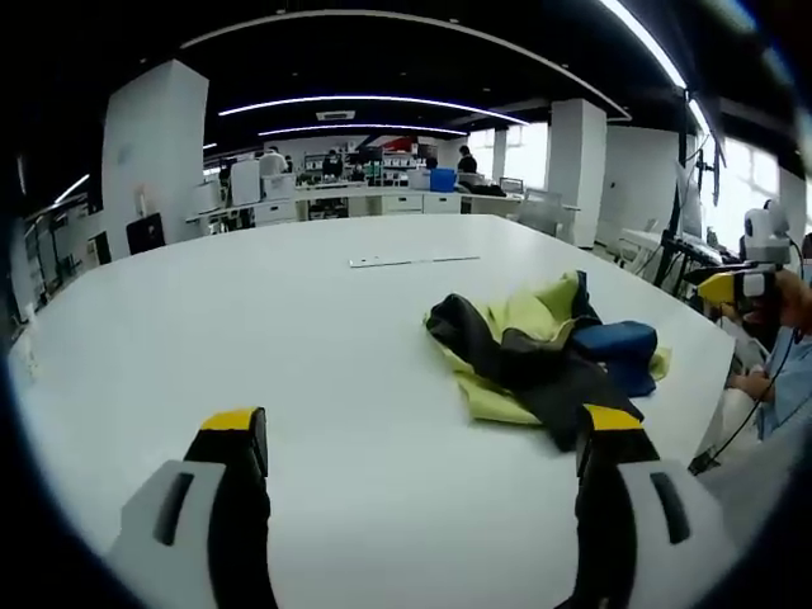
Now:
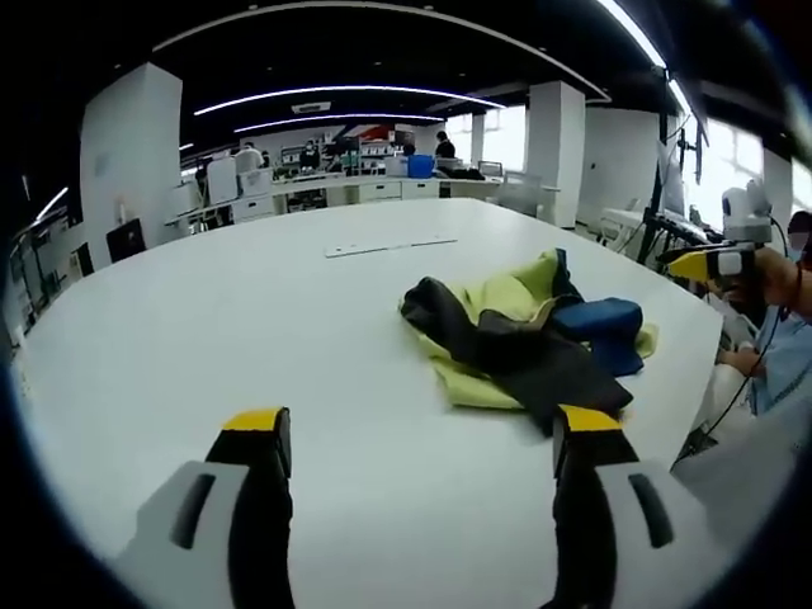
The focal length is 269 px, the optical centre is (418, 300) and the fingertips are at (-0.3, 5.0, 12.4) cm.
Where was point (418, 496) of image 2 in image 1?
[437, 503]
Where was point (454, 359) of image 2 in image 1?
[478, 374]
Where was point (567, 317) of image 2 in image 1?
[586, 338]
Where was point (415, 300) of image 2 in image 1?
[441, 315]
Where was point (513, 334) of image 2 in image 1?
[534, 352]
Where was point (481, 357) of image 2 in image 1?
[503, 373]
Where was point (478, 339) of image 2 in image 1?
[501, 357]
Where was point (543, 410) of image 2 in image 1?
[561, 425]
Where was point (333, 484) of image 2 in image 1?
[347, 486]
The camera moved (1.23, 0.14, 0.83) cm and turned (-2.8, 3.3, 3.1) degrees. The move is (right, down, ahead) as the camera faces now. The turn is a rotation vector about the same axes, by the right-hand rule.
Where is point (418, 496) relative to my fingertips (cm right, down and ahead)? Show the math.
In image 1: (437, 503)
Lens distortion: too large to triangulate
Depth ≈ 14.0 cm
Right of the camera ≈ 0.0 cm
Down from the camera ≈ 12.7 cm
From the fingertips = (right, down, depth) − fingertips = (0.0, 12.7, 14.0) − (-0.3, 5.0, 12.4) = (0.3, 7.7, 1.6) cm
Between the fingers? no
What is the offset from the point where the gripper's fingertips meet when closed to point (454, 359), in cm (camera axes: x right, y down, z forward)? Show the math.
In image 1: (478, 374)
Lens distortion: too large to triangulate
Depth ≈ 24.5 cm
Right of the camera ≈ 3.4 cm
Down from the camera ≈ 5.5 cm
From the fingertips = (right, down, depth) − fingertips = (3.4, 5.5, 24.5) − (-0.3, 5.0, 12.4) = (3.7, 0.5, 12.1) cm
Between the fingers? no
